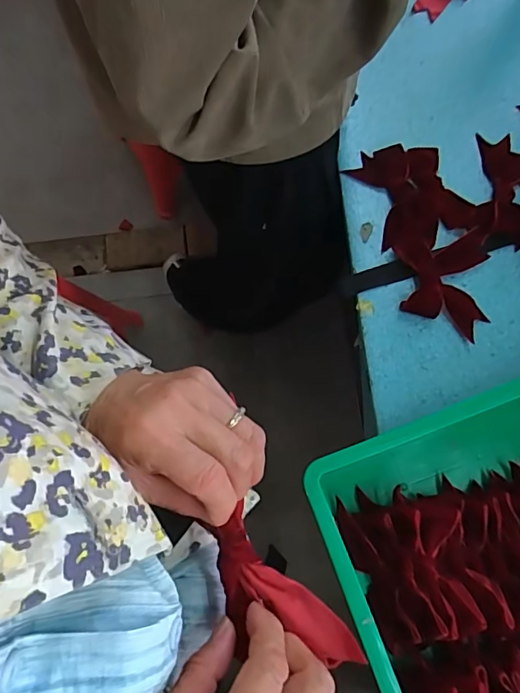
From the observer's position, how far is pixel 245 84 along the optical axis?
1.089 ft

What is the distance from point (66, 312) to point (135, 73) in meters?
0.156

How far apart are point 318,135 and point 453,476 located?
1.298 ft

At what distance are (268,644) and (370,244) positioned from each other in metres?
0.467

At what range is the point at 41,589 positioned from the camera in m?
0.160

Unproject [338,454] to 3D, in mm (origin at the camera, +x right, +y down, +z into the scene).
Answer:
(73, 100, 445)

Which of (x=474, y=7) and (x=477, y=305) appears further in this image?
(x=474, y=7)

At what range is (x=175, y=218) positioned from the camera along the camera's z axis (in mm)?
1459

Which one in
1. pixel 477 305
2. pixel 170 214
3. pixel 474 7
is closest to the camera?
pixel 477 305

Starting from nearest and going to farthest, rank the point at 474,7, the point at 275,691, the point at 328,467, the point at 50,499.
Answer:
the point at 50,499
the point at 275,691
the point at 328,467
the point at 474,7

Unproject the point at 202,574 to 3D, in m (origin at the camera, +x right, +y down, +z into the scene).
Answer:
(-0.034, 0.135, 0.285)

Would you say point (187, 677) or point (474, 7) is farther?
point (474, 7)

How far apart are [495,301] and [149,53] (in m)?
0.458

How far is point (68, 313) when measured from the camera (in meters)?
0.310

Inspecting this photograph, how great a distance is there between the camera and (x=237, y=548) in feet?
0.860

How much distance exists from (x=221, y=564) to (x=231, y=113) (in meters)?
0.300

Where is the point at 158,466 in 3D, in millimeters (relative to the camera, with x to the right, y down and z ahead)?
(-49, 58, 234)

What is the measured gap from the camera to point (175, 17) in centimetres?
27.8

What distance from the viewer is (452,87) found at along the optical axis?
2.130ft

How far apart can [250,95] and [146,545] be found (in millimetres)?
299

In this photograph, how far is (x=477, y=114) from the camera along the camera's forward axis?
2.089 ft

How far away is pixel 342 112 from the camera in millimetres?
536

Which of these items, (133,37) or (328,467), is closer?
(133,37)
